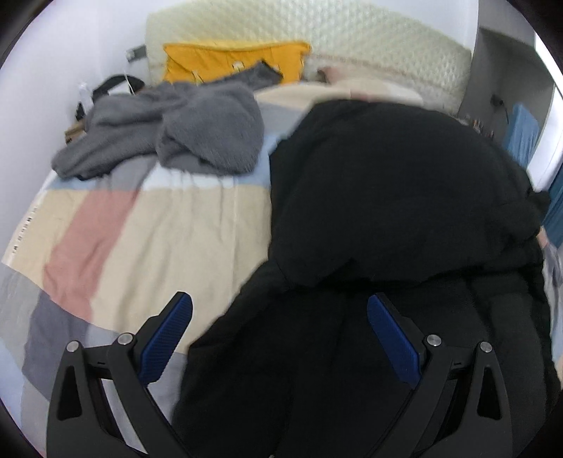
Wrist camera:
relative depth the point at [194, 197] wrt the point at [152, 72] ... -419 mm.
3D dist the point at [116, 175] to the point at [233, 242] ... 311 mm.
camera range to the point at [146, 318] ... 164 mm.
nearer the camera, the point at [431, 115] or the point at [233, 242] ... The point at [431, 115].
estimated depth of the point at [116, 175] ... 328 mm.
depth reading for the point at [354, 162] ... 156 mm.
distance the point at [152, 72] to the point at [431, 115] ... 1166 mm.
